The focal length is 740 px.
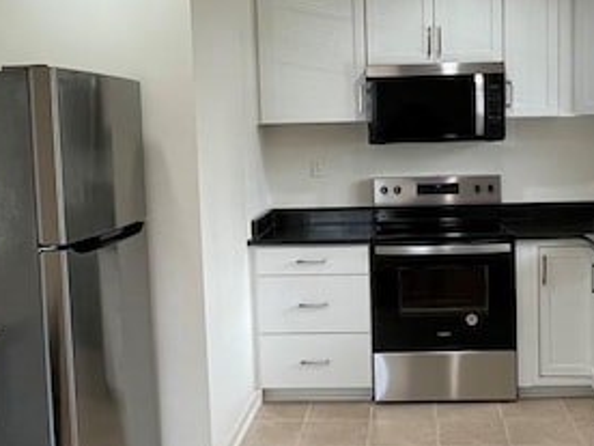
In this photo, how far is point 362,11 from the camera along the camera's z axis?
3954 mm

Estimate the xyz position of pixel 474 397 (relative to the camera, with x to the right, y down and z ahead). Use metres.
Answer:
(0.94, 0.91, 3.81)

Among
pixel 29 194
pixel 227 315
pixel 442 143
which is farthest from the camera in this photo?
pixel 442 143

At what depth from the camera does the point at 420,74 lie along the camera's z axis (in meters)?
3.86

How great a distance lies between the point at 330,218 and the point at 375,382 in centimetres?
103

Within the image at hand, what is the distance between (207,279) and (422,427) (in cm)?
133

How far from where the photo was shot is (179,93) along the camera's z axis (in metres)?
2.95

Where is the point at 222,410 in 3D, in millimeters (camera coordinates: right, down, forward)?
(-309, 813, 3307)

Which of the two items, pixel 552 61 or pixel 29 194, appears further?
pixel 552 61

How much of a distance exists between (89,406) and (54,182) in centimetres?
75

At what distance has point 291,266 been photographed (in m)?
3.90

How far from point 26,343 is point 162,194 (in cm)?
84

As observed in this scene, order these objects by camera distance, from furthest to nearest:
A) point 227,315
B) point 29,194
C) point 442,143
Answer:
1. point 442,143
2. point 227,315
3. point 29,194

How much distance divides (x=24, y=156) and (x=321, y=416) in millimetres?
2133

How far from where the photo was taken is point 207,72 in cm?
312

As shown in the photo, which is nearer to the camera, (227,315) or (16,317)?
(16,317)

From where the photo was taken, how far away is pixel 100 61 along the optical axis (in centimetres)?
297

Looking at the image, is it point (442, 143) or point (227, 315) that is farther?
point (442, 143)

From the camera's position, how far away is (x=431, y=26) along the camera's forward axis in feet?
12.8

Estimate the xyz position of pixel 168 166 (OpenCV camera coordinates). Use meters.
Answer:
(-0.49, -0.22, 2.99)

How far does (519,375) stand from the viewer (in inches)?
149

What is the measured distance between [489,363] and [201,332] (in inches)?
62.2

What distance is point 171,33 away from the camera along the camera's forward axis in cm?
291
